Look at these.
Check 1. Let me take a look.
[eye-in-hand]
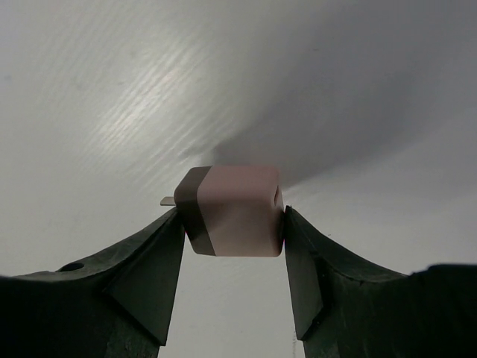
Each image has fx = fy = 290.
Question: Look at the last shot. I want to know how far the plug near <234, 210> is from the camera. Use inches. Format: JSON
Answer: {"estimate_in": 5.0}

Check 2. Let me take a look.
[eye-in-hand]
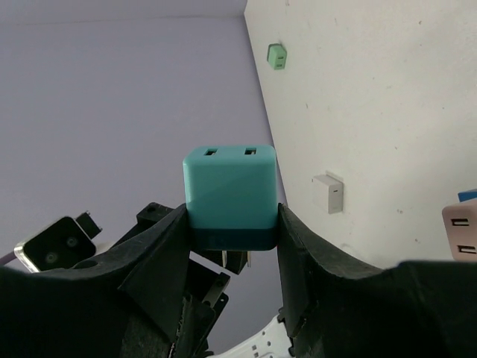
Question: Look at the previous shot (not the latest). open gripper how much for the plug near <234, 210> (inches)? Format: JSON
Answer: {"estimate_in": 1.9}

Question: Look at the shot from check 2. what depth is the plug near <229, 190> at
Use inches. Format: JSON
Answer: {"estimate_in": 4.9}

